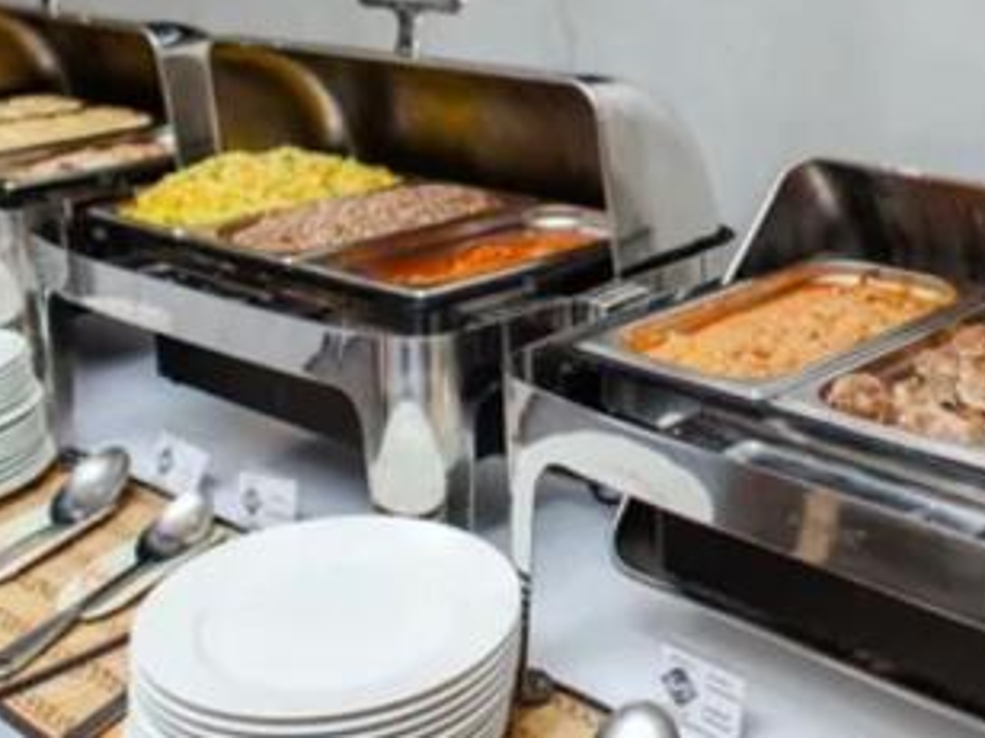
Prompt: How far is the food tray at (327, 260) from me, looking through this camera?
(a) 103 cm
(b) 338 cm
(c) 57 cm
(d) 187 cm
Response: (d) 187 cm

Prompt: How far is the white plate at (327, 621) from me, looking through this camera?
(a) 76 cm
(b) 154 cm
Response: (b) 154 cm

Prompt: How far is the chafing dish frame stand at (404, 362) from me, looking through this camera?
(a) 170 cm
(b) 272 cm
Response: (a) 170 cm

